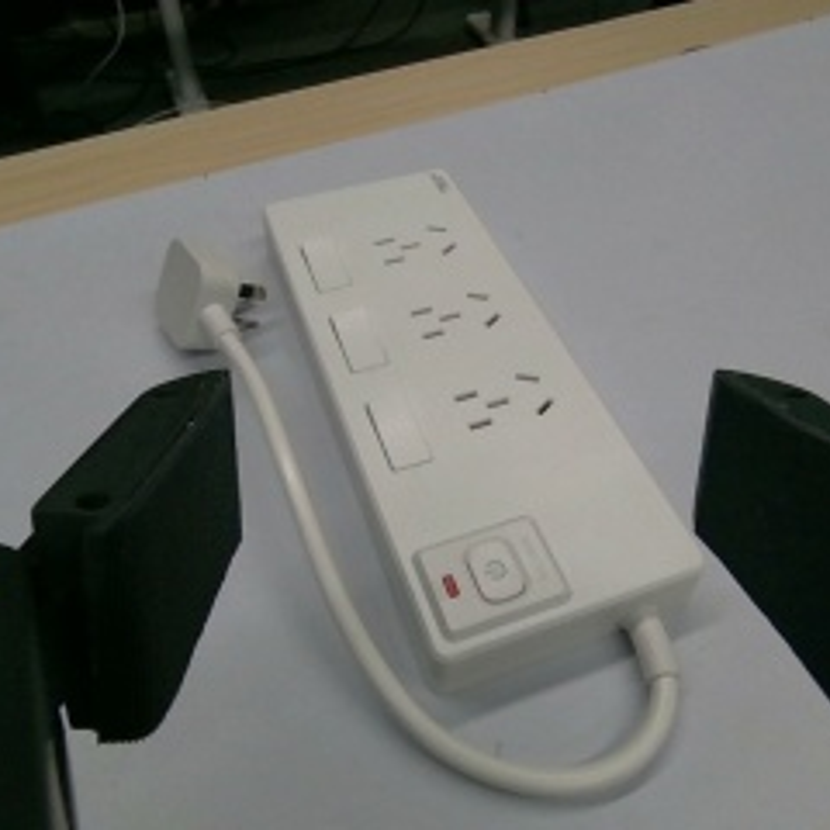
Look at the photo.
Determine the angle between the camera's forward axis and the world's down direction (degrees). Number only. 38
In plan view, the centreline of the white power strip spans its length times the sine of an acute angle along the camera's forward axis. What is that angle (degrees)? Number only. 70
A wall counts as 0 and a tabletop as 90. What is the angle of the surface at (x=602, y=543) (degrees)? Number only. 89
